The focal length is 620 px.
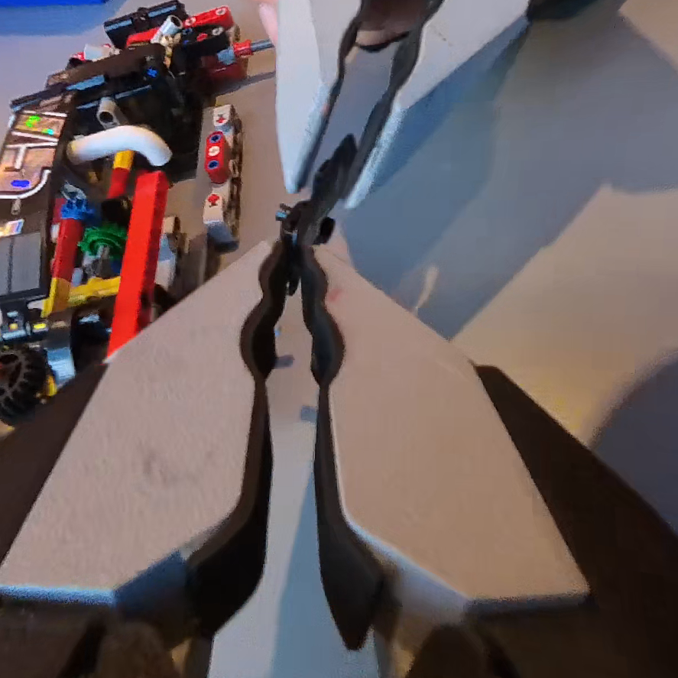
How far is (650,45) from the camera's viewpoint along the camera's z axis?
0.237 meters

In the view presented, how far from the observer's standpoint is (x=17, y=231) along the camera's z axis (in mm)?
180

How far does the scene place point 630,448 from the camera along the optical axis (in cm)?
17.1

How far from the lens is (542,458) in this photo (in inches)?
3.26

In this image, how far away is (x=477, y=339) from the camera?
19.7cm

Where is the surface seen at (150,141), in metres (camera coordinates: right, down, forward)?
(-0.063, -0.066, 0.197)

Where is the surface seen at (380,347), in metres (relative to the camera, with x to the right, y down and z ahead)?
(0.006, 0.001, 0.100)

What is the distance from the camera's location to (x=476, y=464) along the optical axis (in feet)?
0.267

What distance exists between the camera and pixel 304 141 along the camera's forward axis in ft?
0.472

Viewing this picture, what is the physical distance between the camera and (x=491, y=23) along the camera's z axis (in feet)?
0.483

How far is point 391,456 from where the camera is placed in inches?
3.21
